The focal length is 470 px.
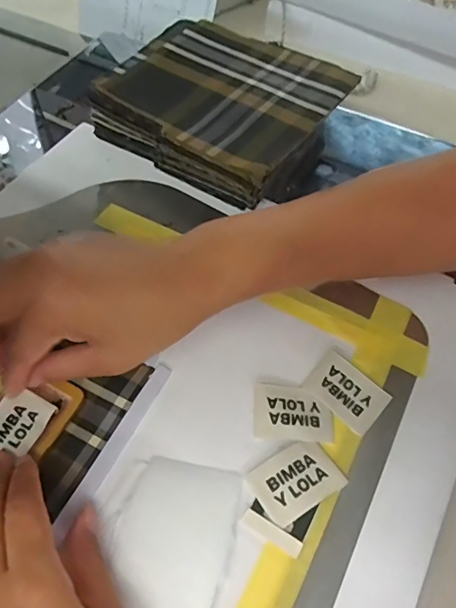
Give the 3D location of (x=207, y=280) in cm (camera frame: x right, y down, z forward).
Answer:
(-1.1, -1.3, 26.4)

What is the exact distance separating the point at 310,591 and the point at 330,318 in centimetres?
16.7

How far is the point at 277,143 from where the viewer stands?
0.377 m

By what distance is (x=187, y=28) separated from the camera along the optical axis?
17.17 inches

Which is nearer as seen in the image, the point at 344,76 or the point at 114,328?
the point at 114,328

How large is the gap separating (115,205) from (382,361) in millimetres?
241

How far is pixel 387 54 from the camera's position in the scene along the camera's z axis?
51.0cm

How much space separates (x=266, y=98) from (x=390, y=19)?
0.652 feet

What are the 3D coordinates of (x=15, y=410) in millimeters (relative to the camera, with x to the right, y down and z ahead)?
(-131, 66, 294)

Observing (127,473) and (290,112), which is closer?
(127,473)

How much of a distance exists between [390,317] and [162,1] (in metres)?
0.411

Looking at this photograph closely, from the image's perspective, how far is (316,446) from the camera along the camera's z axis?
0.927ft

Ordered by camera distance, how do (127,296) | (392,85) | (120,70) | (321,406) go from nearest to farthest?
(127,296)
(321,406)
(120,70)
(392,85)

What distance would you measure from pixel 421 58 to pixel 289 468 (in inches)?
17.45

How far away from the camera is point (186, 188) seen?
0.400 meters

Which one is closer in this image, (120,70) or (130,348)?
(130,348)

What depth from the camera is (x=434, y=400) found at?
0.987 feet

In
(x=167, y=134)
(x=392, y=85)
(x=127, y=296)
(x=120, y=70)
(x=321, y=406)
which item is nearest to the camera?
(x=127, y=296)

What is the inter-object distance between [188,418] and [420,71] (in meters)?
0.450

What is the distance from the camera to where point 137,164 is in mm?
419

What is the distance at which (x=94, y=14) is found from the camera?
538 millimetres

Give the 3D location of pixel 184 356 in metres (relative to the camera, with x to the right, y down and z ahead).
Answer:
(-0.029, 0.035, 0.318)

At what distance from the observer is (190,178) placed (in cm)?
39.6
